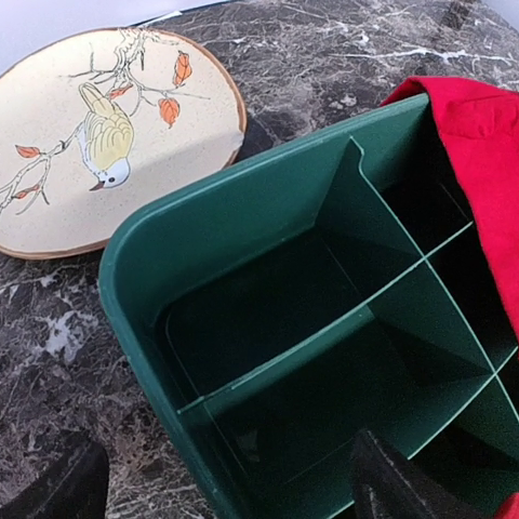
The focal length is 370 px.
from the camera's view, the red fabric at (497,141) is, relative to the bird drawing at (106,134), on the right.
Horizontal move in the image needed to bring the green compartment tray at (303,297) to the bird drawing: left.
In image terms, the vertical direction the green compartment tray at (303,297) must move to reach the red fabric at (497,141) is up.
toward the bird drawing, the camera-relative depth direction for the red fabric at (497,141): farther
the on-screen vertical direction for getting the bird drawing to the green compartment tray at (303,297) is down
